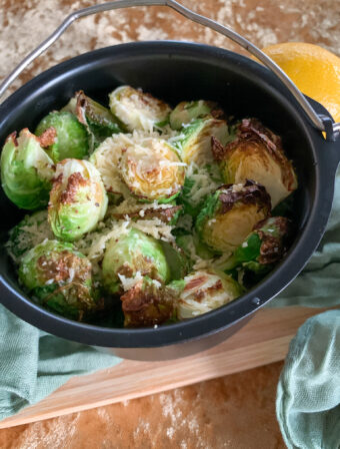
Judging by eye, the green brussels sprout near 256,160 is 0.370 m from the camera.
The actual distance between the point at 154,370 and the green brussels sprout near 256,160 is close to 0.114 m.
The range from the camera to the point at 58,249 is 0.355 m.
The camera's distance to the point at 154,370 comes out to 0.396 m.
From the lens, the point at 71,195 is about 0.351 m away.
